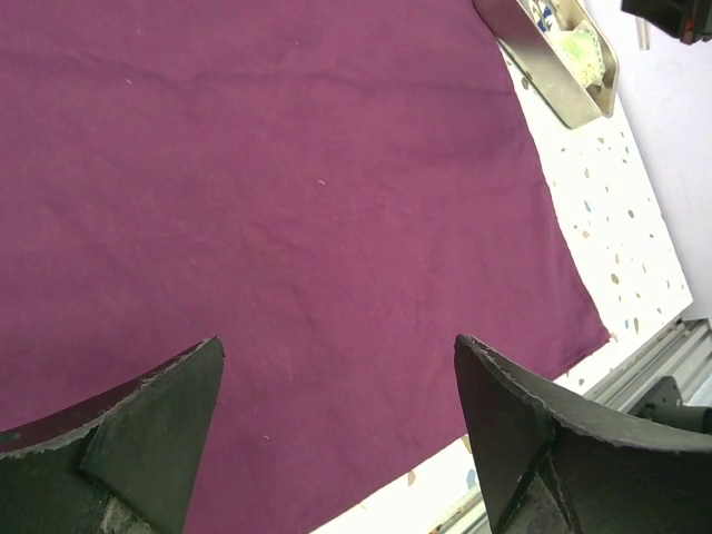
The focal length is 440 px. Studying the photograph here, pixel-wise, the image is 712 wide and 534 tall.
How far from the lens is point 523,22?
485 millimetres

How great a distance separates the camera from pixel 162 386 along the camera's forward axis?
0.330ft

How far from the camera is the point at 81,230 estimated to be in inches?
8.78

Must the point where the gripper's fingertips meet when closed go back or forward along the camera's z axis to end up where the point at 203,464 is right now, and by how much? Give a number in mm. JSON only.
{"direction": "forward", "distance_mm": 81}

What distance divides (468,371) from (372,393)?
0.595 ft

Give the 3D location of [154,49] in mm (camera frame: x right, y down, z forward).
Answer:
(-131, -138, 268)

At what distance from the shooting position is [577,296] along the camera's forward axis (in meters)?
0.473

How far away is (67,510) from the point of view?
2.65 inches

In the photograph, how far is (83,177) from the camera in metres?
0.229

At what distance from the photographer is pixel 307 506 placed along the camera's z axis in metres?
0.256

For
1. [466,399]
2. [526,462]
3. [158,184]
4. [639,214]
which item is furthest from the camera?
[639,214]

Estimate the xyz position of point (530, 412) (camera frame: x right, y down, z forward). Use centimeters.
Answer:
(3.3, 2.8, 8.5)

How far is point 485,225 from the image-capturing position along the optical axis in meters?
0.415

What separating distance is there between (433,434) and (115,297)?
0.761ft

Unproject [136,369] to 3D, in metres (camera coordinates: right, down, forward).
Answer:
(-0.118, 0.051, 0.223)

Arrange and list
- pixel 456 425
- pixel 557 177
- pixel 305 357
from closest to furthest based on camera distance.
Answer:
pixel 305 357 → pixel 456 425 → pixel 557 177

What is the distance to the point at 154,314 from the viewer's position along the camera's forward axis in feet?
0.767

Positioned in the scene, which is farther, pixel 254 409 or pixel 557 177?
pixel 557 177

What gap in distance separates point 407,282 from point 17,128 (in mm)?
258

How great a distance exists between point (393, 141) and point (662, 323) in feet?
1.610

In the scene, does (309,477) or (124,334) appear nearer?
(124,334)

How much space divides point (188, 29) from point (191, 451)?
27.6 centimetres

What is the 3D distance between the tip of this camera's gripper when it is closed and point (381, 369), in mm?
168

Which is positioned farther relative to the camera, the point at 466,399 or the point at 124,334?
the point at 124,334

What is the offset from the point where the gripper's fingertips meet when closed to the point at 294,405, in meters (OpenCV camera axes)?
(-0.034, 0.059, 0.118)

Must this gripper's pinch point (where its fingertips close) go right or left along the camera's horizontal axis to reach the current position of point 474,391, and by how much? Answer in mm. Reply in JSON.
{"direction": "right", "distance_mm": 40}

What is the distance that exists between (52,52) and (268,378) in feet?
0.715
